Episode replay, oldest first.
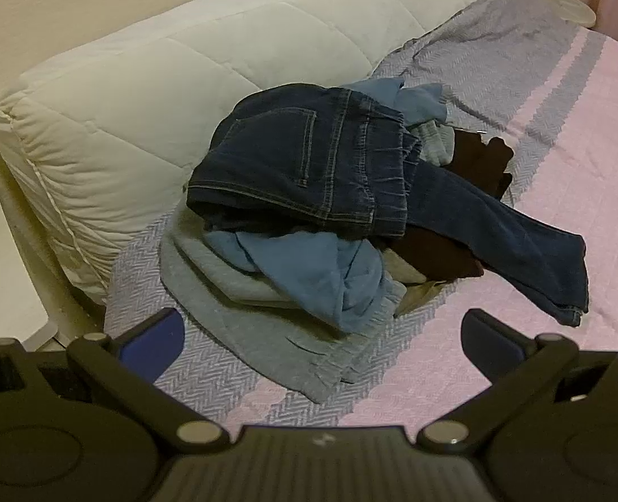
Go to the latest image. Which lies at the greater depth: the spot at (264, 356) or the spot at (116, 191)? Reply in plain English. Farther: the spot at (116, 191)
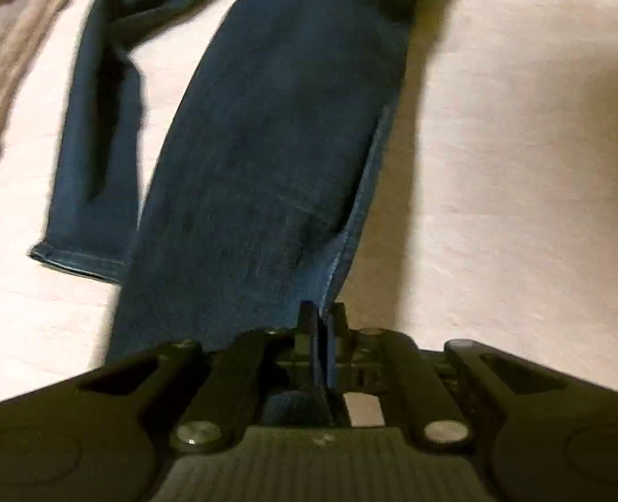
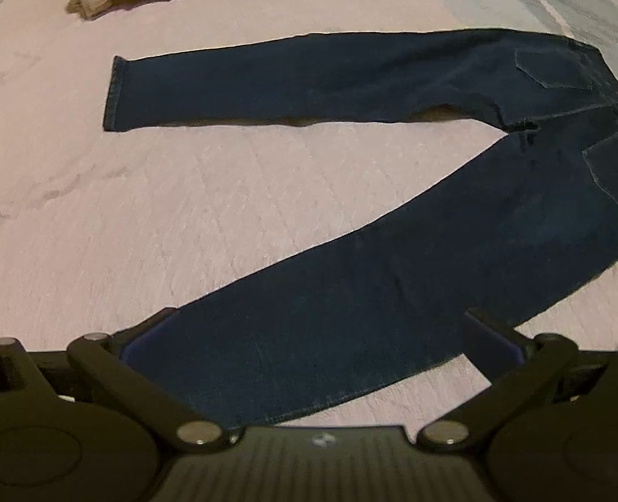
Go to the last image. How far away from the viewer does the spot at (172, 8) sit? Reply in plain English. I'd say 64.2 centimetres.
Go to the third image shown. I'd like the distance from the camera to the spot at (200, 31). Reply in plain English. Around 61.5 centimetres.
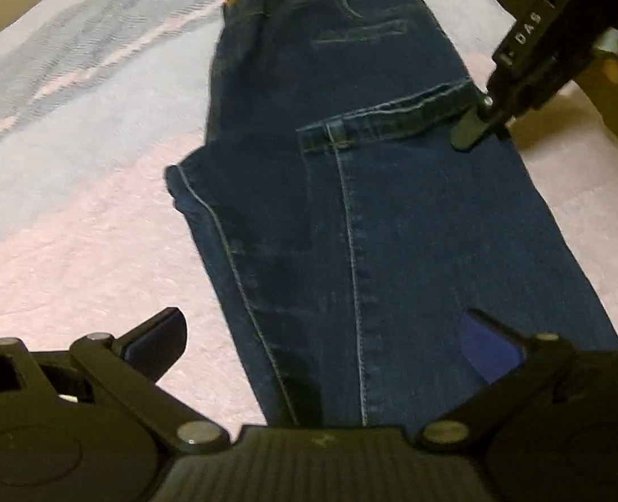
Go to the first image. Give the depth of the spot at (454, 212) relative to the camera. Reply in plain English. Its depth is about 57.4 centimetres.
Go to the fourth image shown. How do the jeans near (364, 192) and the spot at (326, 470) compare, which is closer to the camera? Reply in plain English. The spot at (326, 470) is closer.
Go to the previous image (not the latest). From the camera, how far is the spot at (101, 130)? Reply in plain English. The camera is 52.4 centimetres from the spot at (101, 130).
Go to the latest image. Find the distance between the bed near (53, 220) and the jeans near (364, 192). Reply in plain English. The distance is about 32.5 centimetres.
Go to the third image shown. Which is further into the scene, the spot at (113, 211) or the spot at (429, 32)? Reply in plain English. My answer is the spot at (429, 32).
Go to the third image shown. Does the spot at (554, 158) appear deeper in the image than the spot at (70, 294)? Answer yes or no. Yes
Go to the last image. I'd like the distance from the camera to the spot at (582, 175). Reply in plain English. It's 25.1 centimetres away.
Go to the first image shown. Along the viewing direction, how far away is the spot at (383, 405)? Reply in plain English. Roughly 46.2 centimetres from the viewpoint.
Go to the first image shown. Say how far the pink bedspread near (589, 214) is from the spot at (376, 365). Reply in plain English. I get 48.9 centimetres.
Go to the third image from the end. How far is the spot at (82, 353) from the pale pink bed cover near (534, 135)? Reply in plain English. About 39.0 centimetres, straight-line.
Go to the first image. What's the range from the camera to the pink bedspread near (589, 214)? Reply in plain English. It's 63.7 centimetres away.
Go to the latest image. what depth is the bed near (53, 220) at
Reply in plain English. I'd estimate 38.6 centimetres.
